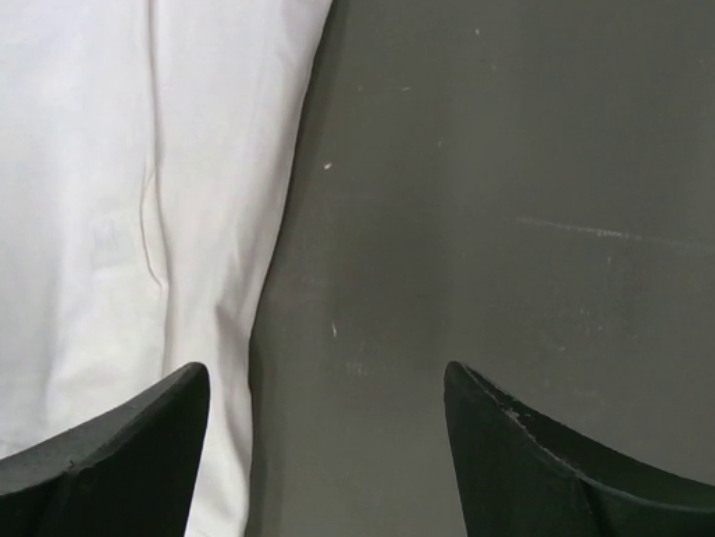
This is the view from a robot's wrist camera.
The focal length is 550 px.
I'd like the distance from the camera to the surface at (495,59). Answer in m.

0.222 m

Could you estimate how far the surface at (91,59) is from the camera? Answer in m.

0.248 m

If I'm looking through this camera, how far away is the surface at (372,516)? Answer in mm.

249 mm

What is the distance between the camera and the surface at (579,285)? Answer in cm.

22.5 cm

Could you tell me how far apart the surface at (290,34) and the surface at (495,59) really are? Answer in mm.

85 mm

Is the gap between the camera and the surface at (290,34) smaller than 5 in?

no

